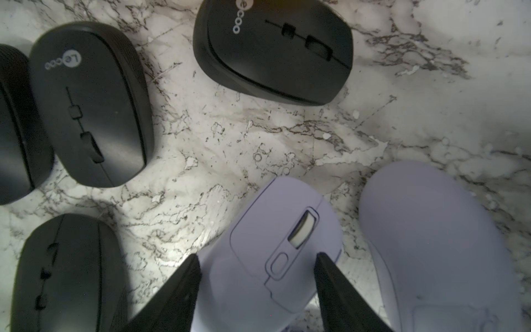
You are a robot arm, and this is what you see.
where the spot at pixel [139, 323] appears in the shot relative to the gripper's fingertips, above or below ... below
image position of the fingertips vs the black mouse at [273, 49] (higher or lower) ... lower
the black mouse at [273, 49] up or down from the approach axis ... up
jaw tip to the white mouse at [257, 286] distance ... 1 cm
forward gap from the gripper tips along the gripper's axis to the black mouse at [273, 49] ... 5 cm
